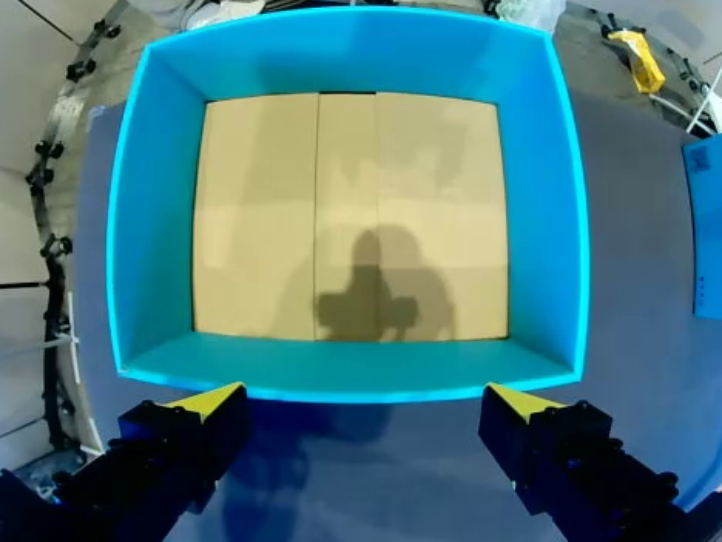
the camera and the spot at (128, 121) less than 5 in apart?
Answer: no
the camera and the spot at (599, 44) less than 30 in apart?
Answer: no
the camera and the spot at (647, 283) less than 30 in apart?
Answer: yes
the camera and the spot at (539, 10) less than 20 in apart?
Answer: no
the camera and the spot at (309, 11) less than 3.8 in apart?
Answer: no
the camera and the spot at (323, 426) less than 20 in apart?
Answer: yes
